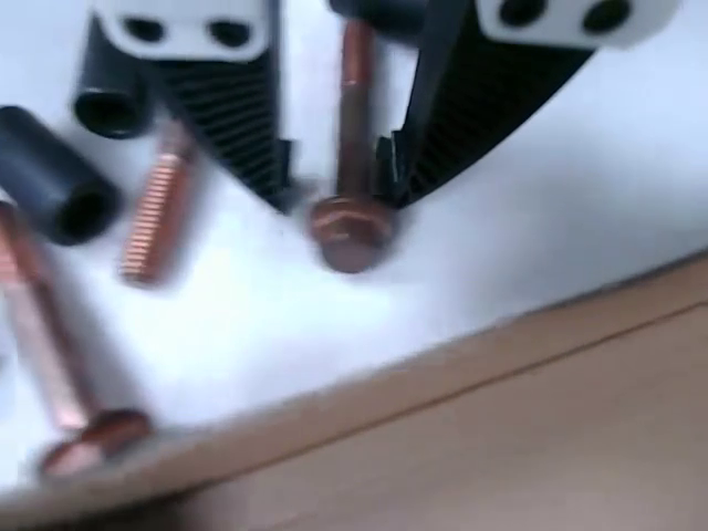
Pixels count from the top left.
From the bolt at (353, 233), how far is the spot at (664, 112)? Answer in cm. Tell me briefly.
About 9.0 cm apart.
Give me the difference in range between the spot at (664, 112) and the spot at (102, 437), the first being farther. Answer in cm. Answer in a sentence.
The spot at (664, 112) is 4.0 cm farther back.
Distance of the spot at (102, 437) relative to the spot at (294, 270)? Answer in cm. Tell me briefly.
Roughly 4.9 cm in a straight line.
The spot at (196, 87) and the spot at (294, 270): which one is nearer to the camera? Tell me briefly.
The spot at (196, 87), I think.
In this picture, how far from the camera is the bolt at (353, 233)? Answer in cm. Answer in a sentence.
It's 10.9 cm away.
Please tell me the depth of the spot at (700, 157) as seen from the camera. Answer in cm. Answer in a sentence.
The camera is 12.4 cm from the spot at (700, 157).
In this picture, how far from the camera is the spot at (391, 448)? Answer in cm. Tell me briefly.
Close to 9.5 cm.
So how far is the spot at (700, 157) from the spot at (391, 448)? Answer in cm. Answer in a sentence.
I'd say 10.4 cm.
